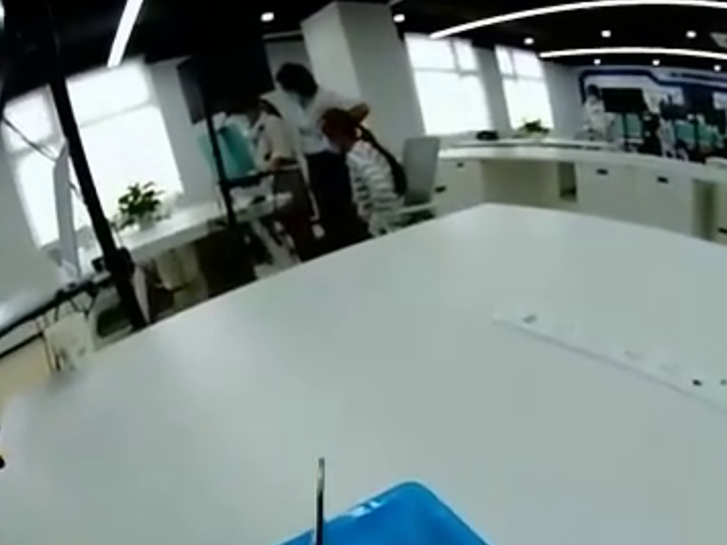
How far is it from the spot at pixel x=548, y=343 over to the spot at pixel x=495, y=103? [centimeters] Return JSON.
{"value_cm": 616.9}

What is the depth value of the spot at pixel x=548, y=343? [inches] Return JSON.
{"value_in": 15.9}

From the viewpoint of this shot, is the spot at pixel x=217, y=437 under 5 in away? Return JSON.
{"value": false}

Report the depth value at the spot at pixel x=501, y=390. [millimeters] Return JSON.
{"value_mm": 343}

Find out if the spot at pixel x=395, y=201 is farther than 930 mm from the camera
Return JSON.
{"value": true}

